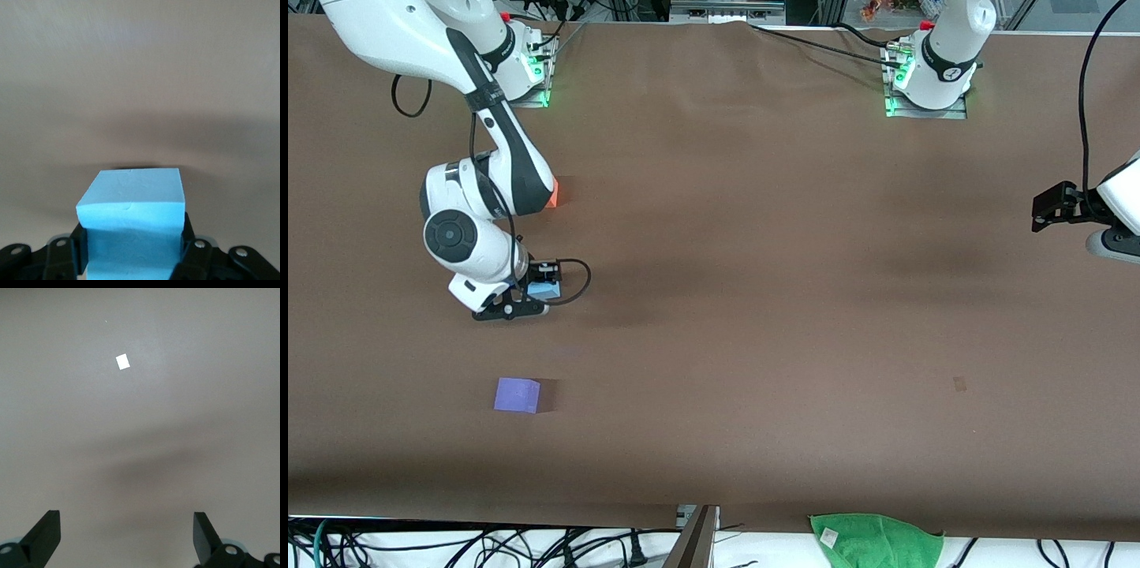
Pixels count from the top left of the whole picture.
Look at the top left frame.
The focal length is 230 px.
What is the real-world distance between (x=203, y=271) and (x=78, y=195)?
0.485 ft

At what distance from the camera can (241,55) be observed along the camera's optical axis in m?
0.17

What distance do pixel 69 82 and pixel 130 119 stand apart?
5.7cm

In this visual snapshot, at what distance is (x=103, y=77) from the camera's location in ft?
0.60

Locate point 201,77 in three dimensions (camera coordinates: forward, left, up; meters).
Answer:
(0.178, -0.049, 0.050)

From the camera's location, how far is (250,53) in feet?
0.56

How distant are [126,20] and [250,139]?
139 millimetres

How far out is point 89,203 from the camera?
0.13m

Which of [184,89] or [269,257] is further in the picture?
[269,257]

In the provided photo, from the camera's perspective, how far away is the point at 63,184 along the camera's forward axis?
0.21 metres

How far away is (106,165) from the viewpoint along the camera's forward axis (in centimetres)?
20.2

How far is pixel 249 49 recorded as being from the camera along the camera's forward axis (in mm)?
170

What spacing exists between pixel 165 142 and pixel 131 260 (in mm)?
95

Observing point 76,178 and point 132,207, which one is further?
point 76,178

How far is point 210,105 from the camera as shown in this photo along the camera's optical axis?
0.18 m

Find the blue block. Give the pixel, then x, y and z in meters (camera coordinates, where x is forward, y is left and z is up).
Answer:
(131, 213), at (0.129, 0.005, -0.042)

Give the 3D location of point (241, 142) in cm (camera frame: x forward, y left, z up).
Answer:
(18.9, -8.7, -0.2)

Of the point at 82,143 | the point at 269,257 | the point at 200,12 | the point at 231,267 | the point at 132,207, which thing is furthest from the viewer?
the point at 269,257
